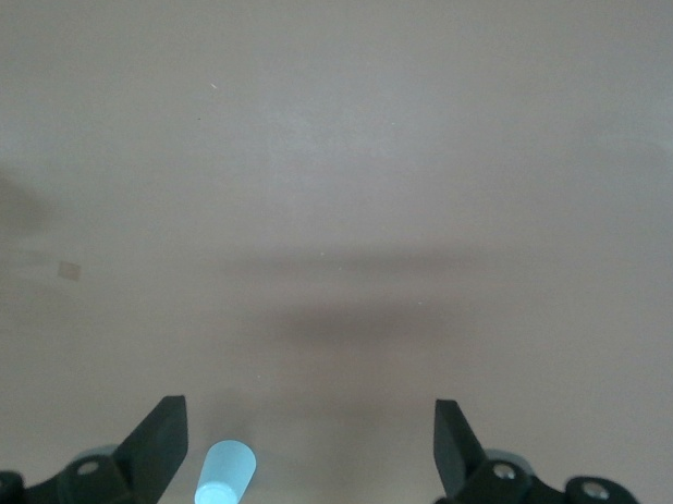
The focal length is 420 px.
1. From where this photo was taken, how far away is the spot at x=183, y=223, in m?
Depth: 0.580 meters.
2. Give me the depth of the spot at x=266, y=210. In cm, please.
About 57.7 centimeters from the camera.
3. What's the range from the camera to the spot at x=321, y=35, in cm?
Somewhere near 54.1 centimeters.
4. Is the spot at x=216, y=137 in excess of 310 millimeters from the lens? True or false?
True
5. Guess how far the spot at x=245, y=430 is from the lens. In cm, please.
Around 63.0 centimeters.
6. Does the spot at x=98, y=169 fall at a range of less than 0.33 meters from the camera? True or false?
False
